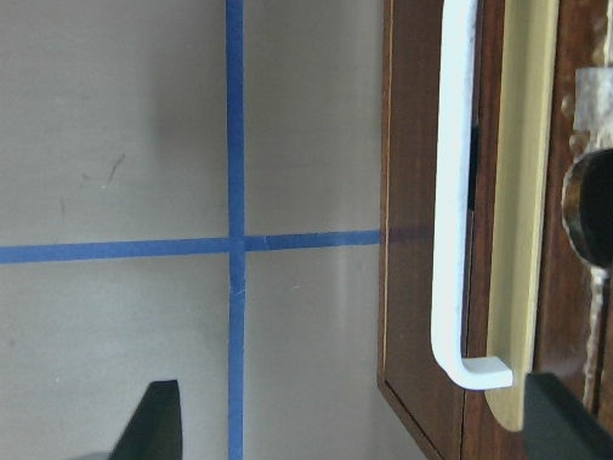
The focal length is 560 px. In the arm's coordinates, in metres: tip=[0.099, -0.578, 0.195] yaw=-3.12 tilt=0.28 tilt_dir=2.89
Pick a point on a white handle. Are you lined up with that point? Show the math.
White handle: pixel (469, 373)
Going straight down, the gripper lands at: (239, 223)
Offset right in the picture ≈ 0.064 m
Offset up in the picture ≈ -0.026 m
Picture right, in the arm's axes = (cos(yaw), sin(yaw)) = (cos(-3.12), sin(-3.12)) = (-1.000, -0.022)
Picture up, in the arm's axes = (-sin(yaw), cos(yaw)) = (0.022, -1.000)
Move = offset right × picture right + offset up × picture up = 0.064 × (-1.000, -0.022) + (-0.026) × (0.022, -1.000) = (-0.065, 0.025) m
Target = tip + move = (0.099, -0.578) + (-0.065, 0.025) = (0.034, -0.553) m
Distance to move = √((-0.065)² + 0.025²) = 0.070 m
Lined up (within 0.02 m)? 0.070 ≥ 0.02, so no
